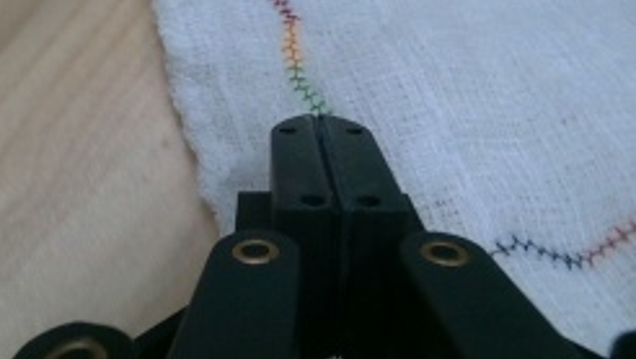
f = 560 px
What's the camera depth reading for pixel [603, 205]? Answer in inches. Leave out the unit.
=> 4.1
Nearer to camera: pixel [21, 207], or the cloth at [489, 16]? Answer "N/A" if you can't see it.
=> pixel [21, 207]
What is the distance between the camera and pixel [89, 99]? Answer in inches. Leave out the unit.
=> 4.6
